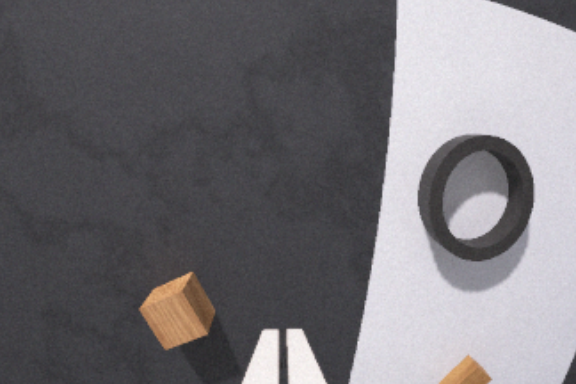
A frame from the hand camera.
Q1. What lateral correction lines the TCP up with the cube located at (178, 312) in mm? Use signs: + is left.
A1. 74

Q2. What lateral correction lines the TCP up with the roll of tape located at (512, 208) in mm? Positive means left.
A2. -194

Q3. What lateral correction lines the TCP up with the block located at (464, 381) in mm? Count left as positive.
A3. -173

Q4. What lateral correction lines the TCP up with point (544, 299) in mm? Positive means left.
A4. -264

